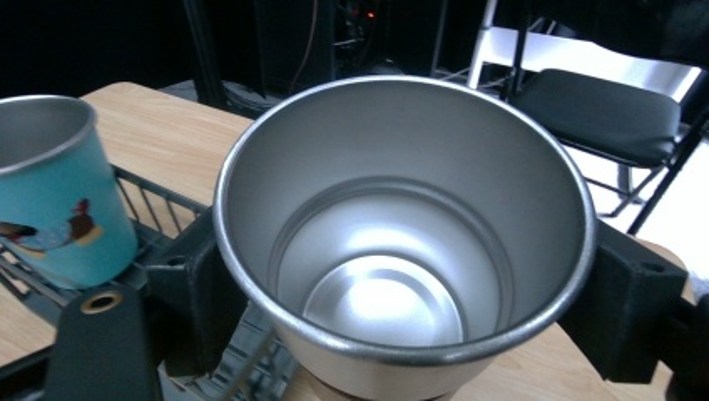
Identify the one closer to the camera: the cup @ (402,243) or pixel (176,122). The cup @ (402,243).
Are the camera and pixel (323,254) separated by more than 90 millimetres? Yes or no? Yes.
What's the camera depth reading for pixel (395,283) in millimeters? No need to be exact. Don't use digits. One hundred thirty-three millimetres.
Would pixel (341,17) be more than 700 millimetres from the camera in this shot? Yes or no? Yes.
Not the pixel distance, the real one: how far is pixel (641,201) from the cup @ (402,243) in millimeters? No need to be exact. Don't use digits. One thousand three hundred eighty-four millimetres.
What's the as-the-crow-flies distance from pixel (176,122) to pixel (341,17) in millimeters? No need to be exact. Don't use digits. One thousand four hundred twenty-nine millimetres.
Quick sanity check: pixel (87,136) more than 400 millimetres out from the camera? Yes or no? No.
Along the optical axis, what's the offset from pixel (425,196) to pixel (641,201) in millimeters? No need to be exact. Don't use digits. One thousand fifty-one millimetres.
